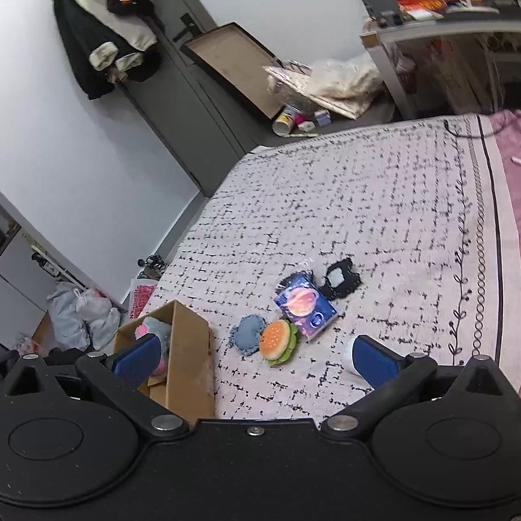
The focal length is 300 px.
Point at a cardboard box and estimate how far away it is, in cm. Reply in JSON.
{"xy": [185, 393], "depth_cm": 34.7}
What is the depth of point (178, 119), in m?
1.486
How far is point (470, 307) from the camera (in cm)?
28.2
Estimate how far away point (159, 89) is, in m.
1.342
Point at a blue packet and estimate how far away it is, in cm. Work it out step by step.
Position in the image: (301, 303)
Opposite edges: (286, 286), (324, 327)
Size in the image = sqrt((324 - 286)^2 + (327 - 286)^2) = 56 px
Actual size ≈ 7.1 cm
Depth = focal length * actual size / size in the image = 300 * 7.1 / 56 = 38.0 cm
